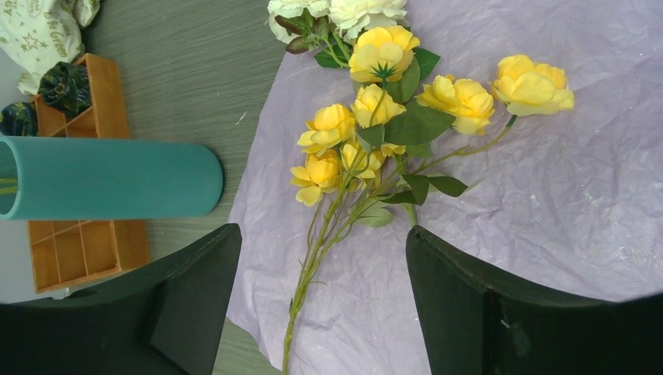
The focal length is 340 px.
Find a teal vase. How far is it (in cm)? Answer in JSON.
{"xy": [88, 179], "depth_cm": 30.9}
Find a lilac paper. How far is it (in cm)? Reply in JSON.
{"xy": [556, 219], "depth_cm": 26.8}
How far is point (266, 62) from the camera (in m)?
0.420
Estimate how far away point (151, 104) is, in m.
0.523
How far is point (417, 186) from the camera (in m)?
0.270
